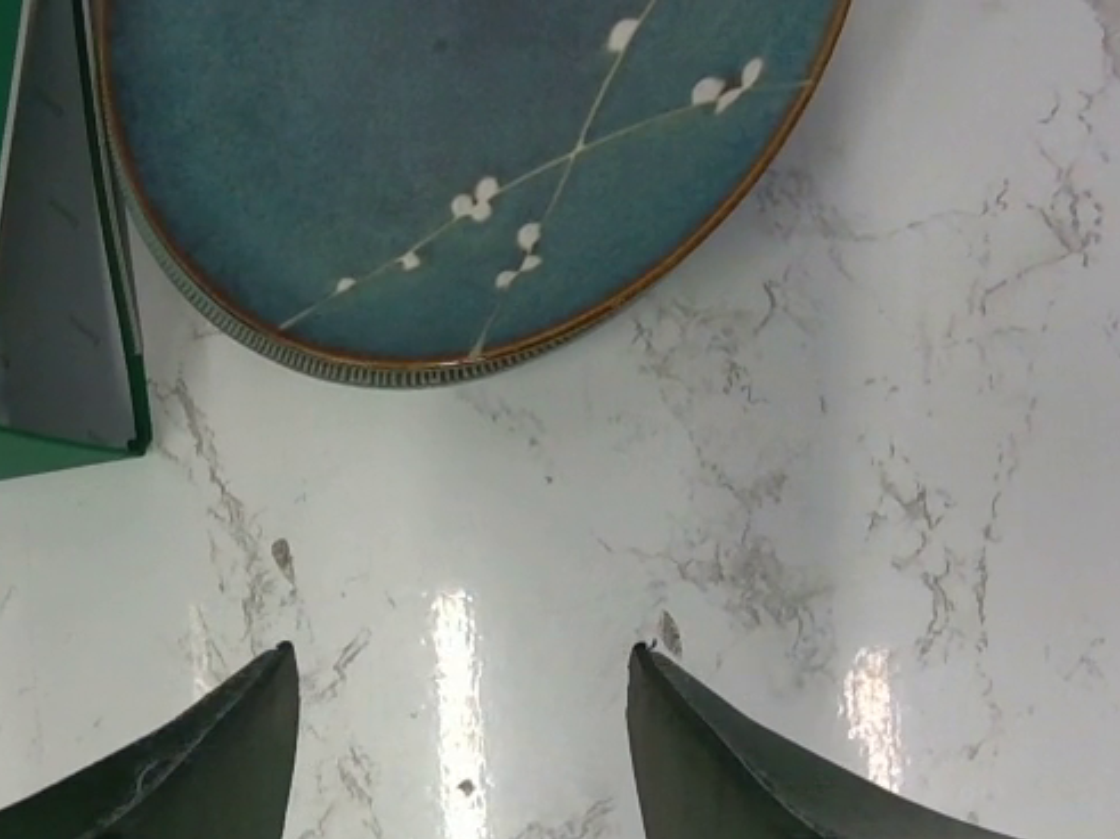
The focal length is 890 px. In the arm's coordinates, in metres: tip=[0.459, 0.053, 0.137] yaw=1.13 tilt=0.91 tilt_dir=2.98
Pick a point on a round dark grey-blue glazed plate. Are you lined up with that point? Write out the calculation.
Round dark grey-blue glazed plate: pixel (434, 137)
Where the gripper would land if lowered straight down: (603, 618)
Error right in the picture ≈ -0.042 m
Error up in the picture ≈ 0.139 m
Picture right, in the arm's axes = (cos(yaw), sin(yaw)) = (cos(1.13), sin(1.13)) = (0.427, 0.904)
Picture up, in the arm's axes = (-sin(yaw), cos(yaw)) = (-0.904, 0.427)
Move = error right × picture right + error up × picture up = -0.042 × (0.427, 0.904) + 0.139 × (-0.904, 0.427) = (-0.144, 0.021) m
Target = tip + move = (0.459, 0.053) + (-0.144, 0.021) = (0.315, 0.074) m
Distance to move = √((-0.144)² + 0.021²) = 0.146 m
Lined up (within 0.02 m)? 0.146 ≥ 0.02, so no
